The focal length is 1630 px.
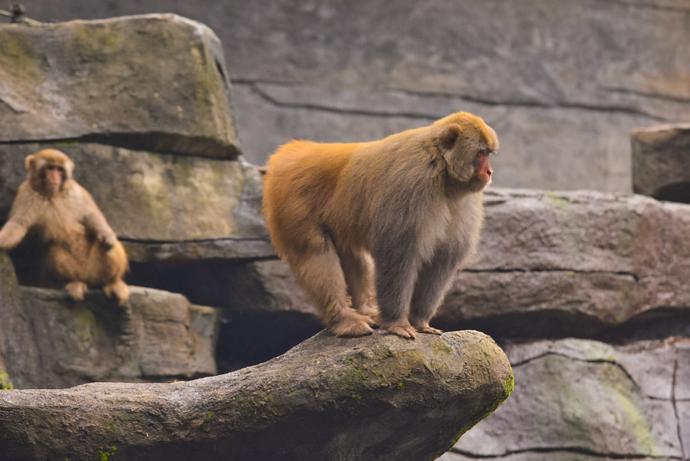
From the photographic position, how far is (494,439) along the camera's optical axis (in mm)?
15656

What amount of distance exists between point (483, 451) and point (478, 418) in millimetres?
5580

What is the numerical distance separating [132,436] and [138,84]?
7.77m

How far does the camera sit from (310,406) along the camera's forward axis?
8.98m

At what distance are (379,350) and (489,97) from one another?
18.7 m

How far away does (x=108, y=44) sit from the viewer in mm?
16203

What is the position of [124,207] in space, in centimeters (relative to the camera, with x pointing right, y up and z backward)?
(-217, 23, -1606)

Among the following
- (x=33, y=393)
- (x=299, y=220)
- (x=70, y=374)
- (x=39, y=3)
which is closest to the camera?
(x=33, y=393)

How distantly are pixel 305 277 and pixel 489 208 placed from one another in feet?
20.5

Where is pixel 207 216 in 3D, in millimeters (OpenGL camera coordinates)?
(-1396, 140, -16516)

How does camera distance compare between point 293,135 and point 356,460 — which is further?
point 293,135

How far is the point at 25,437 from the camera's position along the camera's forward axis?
28.1ft

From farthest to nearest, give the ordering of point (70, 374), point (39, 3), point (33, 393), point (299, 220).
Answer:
point (39, 3), point (70, 374), point (299, 220), point (33, 393)

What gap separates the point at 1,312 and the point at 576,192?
6.22 meters

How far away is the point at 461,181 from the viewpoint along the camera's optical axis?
9.55m

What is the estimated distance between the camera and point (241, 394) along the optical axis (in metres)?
9.08

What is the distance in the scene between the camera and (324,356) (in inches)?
370

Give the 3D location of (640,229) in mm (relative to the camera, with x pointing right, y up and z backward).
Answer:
(2992, 8, -16484)

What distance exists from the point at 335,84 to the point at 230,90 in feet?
28.3

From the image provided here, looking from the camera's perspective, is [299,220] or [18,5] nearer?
[299,220]

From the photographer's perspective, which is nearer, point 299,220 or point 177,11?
point 299,220

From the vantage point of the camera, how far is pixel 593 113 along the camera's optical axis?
28.6 metres

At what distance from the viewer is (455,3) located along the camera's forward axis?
89.3 feet
